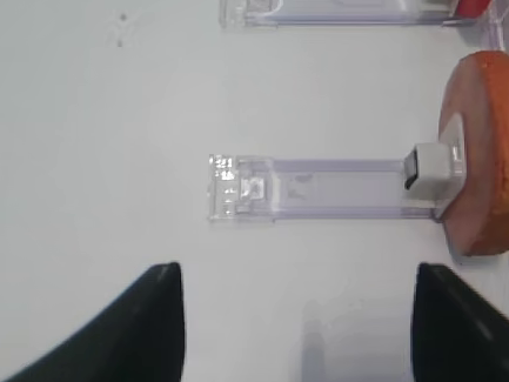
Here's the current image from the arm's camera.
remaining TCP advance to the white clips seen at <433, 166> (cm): 15.1
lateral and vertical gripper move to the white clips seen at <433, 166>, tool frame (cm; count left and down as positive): [-6.7, 3.6]
